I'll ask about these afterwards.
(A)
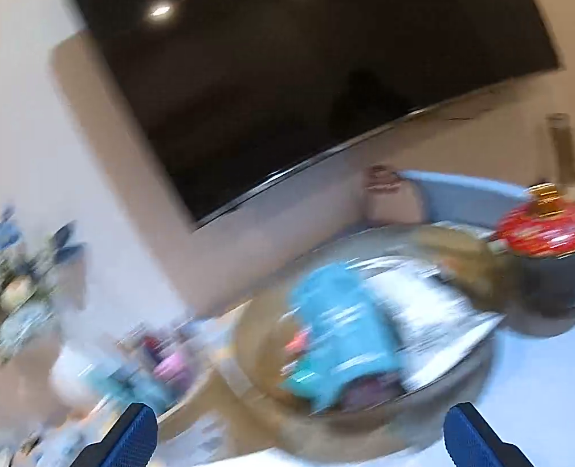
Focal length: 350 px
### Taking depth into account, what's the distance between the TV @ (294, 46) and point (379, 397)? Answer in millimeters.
486mm

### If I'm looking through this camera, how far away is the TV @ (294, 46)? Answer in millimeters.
487mm

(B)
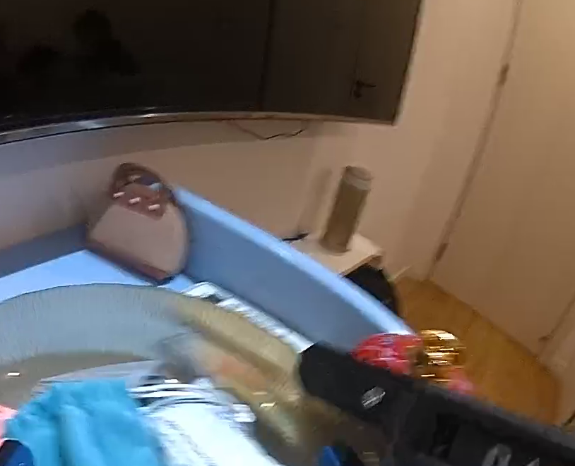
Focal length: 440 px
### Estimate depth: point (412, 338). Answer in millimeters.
298mm

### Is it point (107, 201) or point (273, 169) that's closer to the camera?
point (107, 201)

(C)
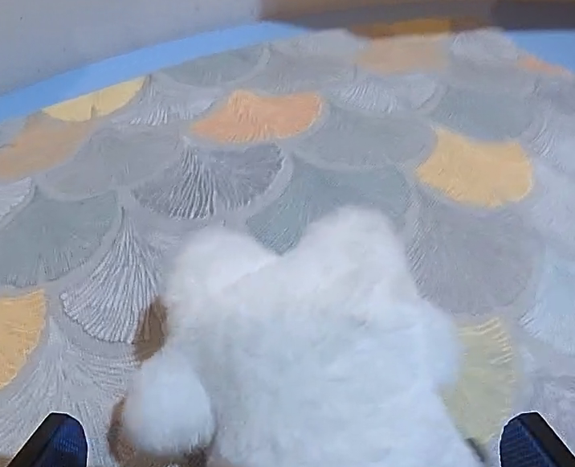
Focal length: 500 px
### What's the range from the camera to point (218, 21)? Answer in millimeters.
278mm

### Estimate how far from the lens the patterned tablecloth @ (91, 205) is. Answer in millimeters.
175mm

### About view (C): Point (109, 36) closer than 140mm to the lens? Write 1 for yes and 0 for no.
0

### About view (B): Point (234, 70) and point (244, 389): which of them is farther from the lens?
point (234, 70)

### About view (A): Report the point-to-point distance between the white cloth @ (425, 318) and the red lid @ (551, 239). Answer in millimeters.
130mm

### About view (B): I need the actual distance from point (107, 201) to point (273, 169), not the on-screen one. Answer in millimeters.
441mm

